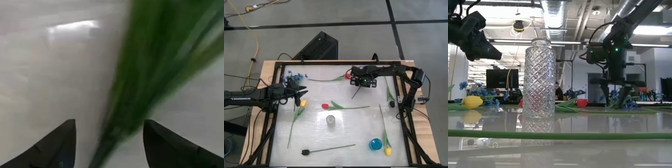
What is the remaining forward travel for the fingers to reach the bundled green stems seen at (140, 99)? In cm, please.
1.3 cm
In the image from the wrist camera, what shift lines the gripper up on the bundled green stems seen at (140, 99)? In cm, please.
right: 1.7 cm, up: 1.2 cm
